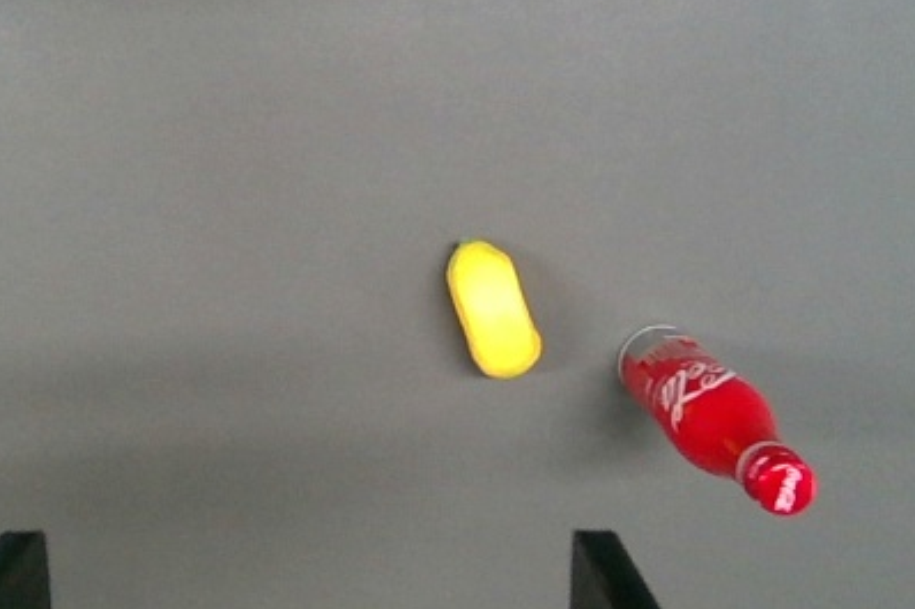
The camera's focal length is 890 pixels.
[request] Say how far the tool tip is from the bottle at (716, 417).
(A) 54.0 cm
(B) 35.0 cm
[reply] B
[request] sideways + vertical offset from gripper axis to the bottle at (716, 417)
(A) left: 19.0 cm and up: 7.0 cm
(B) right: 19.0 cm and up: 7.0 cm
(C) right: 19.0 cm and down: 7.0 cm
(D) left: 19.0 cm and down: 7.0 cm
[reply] C
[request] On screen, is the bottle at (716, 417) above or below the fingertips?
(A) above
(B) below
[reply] A
